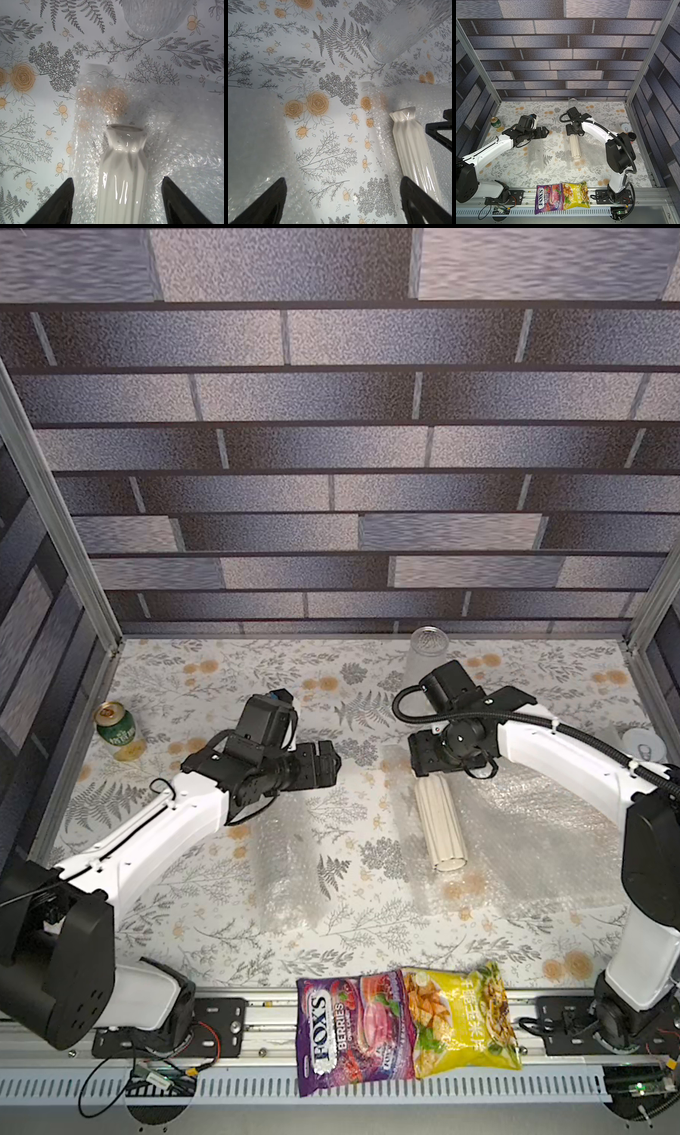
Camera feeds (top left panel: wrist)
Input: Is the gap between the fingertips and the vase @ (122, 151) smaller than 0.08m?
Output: yes
